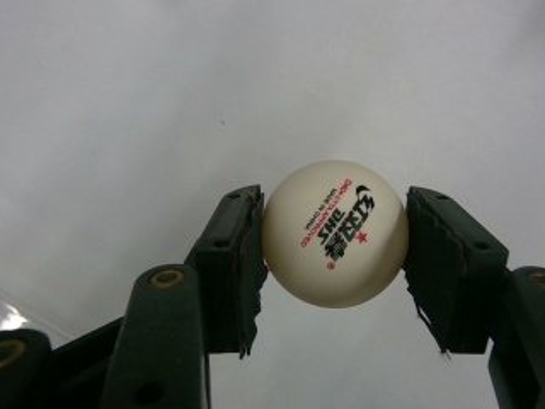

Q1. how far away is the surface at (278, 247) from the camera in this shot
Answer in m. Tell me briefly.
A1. The scene depth at the surface at (278, 247) is 0.081 m.

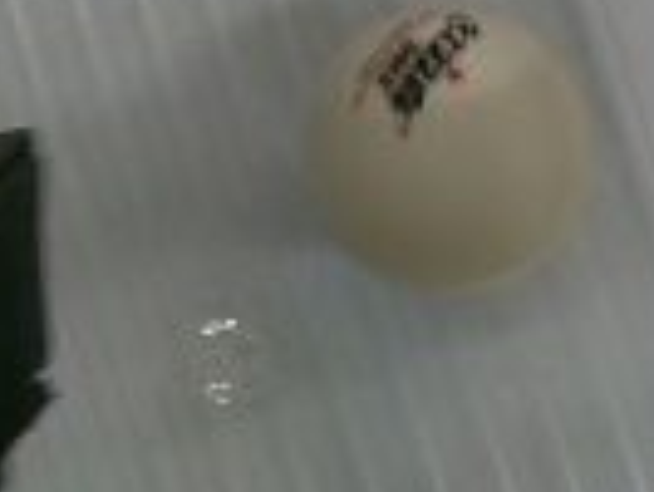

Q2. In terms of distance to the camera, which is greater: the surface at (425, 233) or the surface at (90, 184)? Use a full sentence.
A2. From the camera's viewpoint, the farther of the surface at (425, 233) and the surface at (90, 184) is the surface at (90, 184).

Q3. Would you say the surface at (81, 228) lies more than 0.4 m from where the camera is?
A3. no

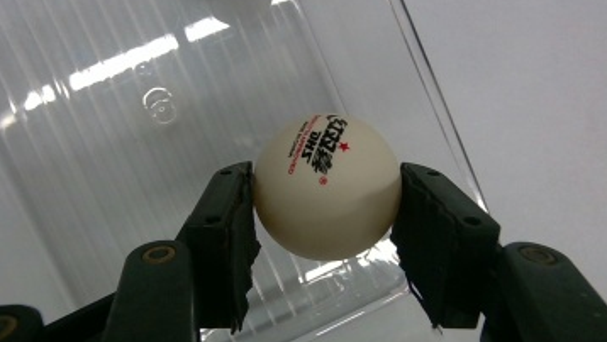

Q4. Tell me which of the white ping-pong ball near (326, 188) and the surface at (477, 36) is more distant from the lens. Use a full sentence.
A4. Between the white ping-pong ball near (326, 188) and the surface at (477, 36), the one lying at greater depth is the surface at (477, 36).

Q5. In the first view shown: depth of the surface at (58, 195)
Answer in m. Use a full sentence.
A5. Seen from the camera, the surface at (58, 195) lies at a depth of 0.205 m.

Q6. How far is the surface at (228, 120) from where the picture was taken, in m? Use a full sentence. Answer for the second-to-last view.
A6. From the lens, the surface at (228, 120) is about 0.173 m away.

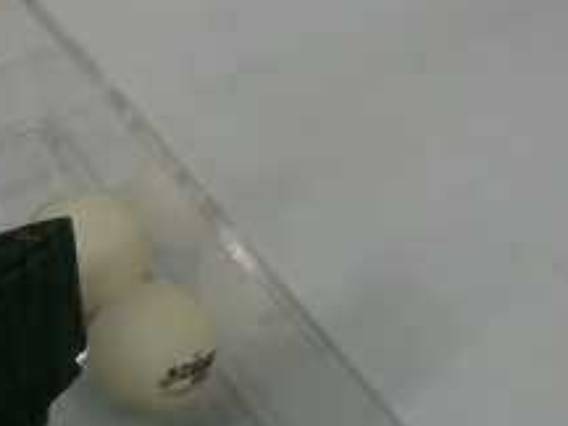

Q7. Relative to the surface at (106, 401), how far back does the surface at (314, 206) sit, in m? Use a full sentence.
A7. How much farther the surface at (314, 206) is than the surface at (106, 401) from the camera: 0.049 m.

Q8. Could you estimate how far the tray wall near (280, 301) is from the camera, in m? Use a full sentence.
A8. Seen from the camera, the tray wall near (280, 301) lies at a depth of 0.215 m.

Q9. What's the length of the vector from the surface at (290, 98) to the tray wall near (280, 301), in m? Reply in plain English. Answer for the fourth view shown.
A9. Straight-line distance, the surface at (290, 98) to the tray wall near (280, 301): 0.101 m.

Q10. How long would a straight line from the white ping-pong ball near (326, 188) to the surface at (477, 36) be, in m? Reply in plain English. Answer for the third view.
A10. Straight-line distance, the white ping-pong ball near (326, 188) to the surface at (477, 36): 0.139 m.

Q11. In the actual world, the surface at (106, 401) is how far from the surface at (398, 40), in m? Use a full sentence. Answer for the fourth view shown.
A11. As the crow flies, the surface at (106, 401) to the surface at (398, 40) is 0.222 m.

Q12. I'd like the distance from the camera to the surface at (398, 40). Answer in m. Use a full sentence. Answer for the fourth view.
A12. Along the camera's viewing axis, the surface at (398, 40) is 0.298 m out.

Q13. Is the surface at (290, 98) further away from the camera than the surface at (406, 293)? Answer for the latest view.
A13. yes

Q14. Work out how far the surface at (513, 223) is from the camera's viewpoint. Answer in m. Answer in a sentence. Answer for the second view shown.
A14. The distance from the camera to the surface at (513, 223) comes out to 0.143 m.

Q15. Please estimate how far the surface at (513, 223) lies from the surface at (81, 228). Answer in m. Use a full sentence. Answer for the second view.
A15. The 3D distance between the surface at (513, 223) and the surface at (81, 228) comes to 0.072 m.

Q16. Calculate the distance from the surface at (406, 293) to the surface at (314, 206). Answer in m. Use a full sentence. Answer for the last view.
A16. The real-world distance between the surface at (406, 293) and the surface at (314, 206) is approximately 0.052 m.

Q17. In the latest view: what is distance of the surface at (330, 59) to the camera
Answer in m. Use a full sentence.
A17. In camera coordinates, the surface at (330, 59) has a depth of 0.284 m.

